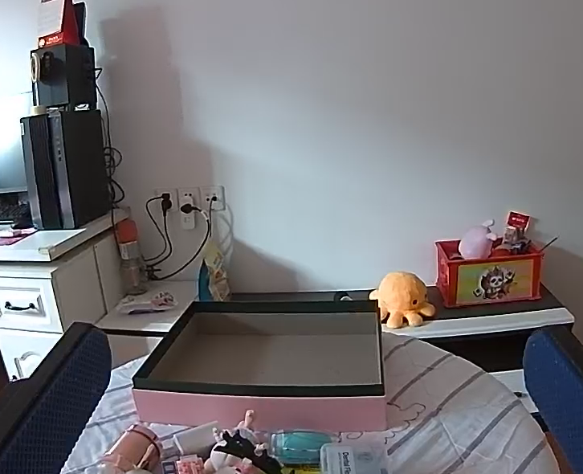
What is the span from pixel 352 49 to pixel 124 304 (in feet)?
3.794

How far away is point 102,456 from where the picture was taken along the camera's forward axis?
0.470m

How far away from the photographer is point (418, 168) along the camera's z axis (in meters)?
1.637

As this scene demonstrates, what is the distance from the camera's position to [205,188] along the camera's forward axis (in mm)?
1733

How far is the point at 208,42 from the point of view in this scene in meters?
1.614

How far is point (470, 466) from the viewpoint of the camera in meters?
0.417

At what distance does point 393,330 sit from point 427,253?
40.2cm

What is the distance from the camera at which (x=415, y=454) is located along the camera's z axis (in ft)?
1.479

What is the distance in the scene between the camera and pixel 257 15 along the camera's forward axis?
5.166 feet

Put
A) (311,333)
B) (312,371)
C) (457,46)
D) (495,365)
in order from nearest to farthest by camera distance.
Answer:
(312,371)
(311,333)
(495,365)
(457,46)

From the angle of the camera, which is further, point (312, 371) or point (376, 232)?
point (376, 232)

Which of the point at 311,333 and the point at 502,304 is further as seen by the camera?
the point at 502,304

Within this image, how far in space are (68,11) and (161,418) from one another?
1415 millimetres

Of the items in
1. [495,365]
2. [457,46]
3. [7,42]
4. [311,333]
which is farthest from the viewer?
[7,42]

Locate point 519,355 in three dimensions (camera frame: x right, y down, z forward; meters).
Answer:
(0.690, 0.376, 1.372)

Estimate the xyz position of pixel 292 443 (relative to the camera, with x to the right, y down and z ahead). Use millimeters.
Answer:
(0, 197, 446)

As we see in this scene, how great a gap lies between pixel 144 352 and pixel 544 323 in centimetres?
121.8

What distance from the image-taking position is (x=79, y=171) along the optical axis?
4.901 feet

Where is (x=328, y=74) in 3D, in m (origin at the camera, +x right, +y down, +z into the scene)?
(0.124, -0.544, 1.598)

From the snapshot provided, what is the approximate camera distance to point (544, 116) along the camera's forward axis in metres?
1.545

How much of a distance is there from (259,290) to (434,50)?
3.439ft

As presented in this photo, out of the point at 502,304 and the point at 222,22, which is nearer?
the point at 502,304

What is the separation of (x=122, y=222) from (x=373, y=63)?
1.024 metres
